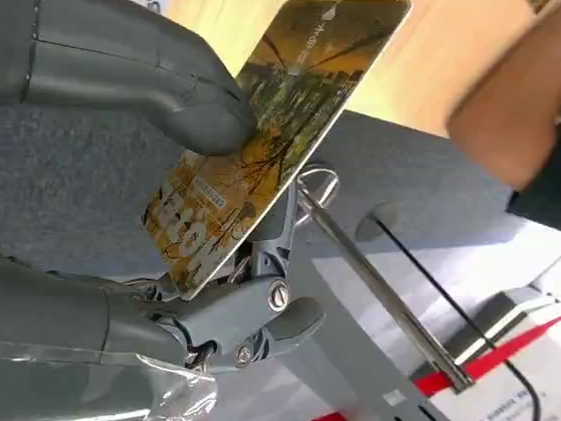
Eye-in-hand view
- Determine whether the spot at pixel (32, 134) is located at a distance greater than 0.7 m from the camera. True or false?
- True.
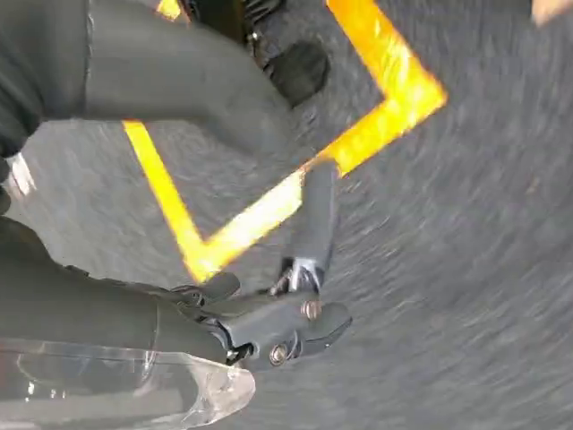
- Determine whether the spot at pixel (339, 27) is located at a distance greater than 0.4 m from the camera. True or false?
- True.
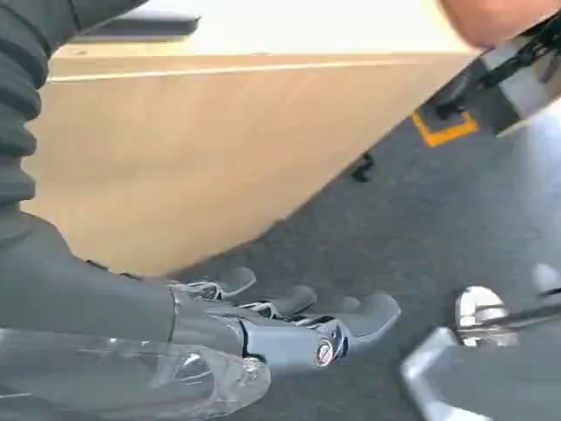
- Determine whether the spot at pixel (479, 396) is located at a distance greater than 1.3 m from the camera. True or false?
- False.
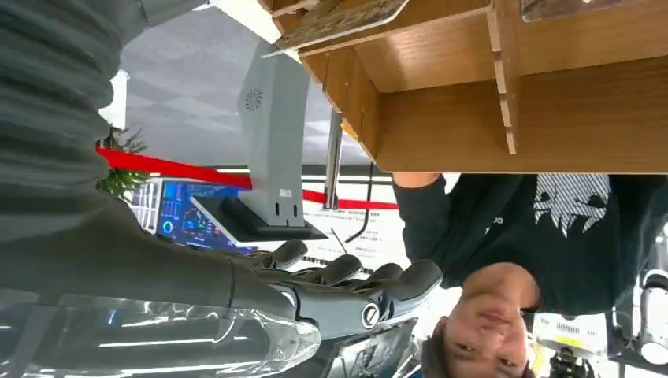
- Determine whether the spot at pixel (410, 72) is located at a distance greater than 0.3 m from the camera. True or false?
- False.
